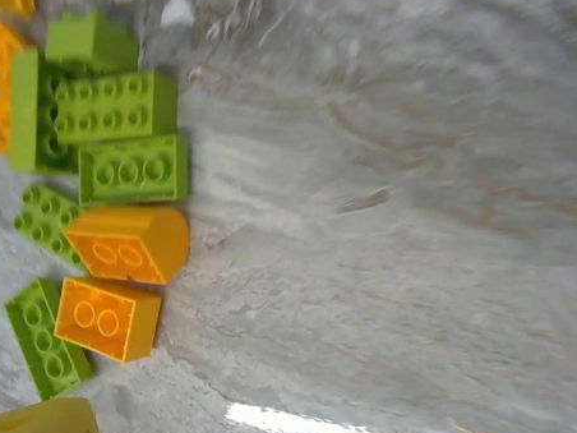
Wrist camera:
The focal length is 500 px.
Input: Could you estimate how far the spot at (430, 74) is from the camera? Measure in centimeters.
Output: 21.4 cm.
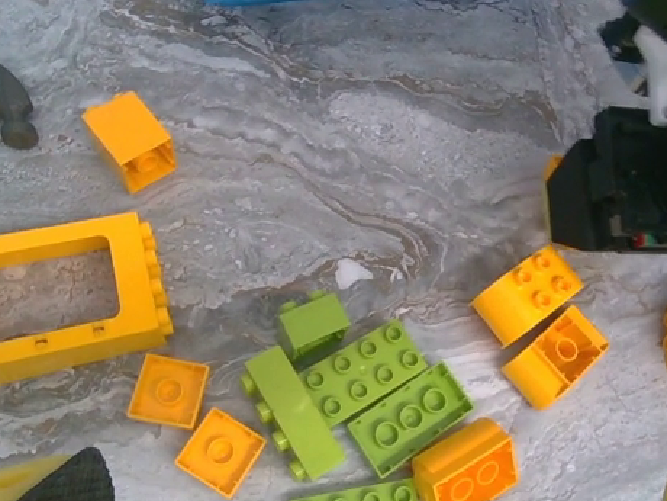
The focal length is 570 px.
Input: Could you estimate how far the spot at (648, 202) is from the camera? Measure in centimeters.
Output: 25.7 cm.
